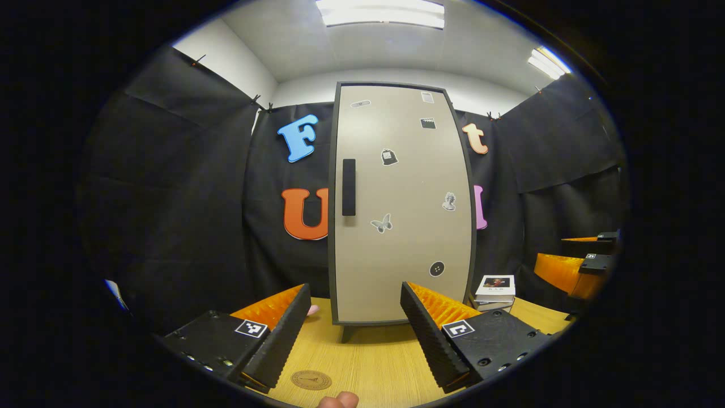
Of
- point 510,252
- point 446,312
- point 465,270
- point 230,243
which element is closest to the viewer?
point 446,312

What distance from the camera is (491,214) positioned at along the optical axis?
35.59 inches

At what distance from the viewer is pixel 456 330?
0.062m

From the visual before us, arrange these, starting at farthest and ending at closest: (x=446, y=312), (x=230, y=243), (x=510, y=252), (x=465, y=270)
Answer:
(x=510, y=252) → (x=230, y=243) → (x=465, y=270) → (x=446, y=312)

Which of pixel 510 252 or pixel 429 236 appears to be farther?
pixel 510 252

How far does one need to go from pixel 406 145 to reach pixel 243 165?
841mm

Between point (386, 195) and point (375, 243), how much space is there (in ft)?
0.421

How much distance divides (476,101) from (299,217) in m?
1.753

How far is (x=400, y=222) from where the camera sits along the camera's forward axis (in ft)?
1.326

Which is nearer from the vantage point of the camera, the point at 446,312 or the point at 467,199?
the point at 446,312

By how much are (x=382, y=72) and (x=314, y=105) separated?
970 millimetres

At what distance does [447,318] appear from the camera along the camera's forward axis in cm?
8.1

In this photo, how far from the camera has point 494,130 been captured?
2.972 ft

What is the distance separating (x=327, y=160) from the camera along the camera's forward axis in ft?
2.970

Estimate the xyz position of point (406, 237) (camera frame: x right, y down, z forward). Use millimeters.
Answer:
(107, 83, 401)

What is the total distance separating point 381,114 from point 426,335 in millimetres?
519

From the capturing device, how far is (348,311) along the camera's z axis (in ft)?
1.254

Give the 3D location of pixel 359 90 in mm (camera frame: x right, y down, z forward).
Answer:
(-1, -397, 449)

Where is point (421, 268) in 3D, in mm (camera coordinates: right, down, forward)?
(145, 171, 393)

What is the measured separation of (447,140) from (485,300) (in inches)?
24.22

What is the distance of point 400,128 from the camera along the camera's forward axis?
431 mm

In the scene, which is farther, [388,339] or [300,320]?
[388,339]

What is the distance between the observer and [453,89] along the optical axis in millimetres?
1143
